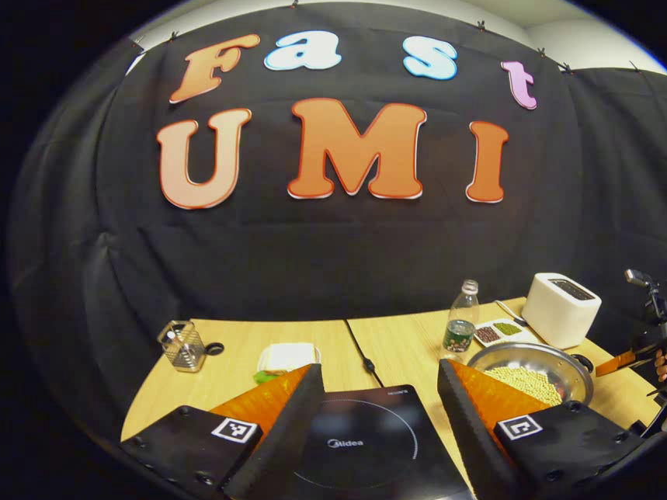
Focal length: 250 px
What's the depth to the surface at (442, 211), in meters? 0.62 m
Which is closer: the surface at (183, 286), the surface at (261, 199)? the surface at (261, 199)
what is distance of the surface at (534, 234) to the camera
I need it in meters. 0.65 m
How far is the surface at (241, 327) to the surface at (534, 234), in meters? 1.02 m
Where along the depth axis is the surface at (241, 327), counting from the camera, in meters? 0.66 m
Tell me how far into the scene the surface at (411, 234) sits, measured from the camera. I need it in meters. 0.64 m
I want to know how far the surface at (199, 297) is from the camera. I need it in meters. 0.72 m
